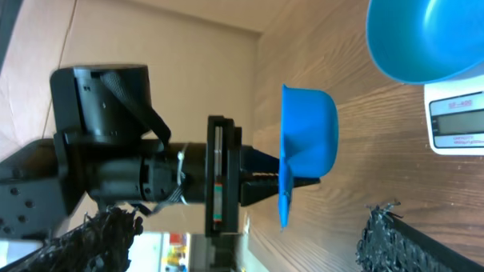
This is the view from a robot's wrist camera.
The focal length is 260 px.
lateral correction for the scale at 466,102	Right.
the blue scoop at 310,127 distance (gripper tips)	12.5 cm.
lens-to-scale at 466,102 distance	26.7 cm.
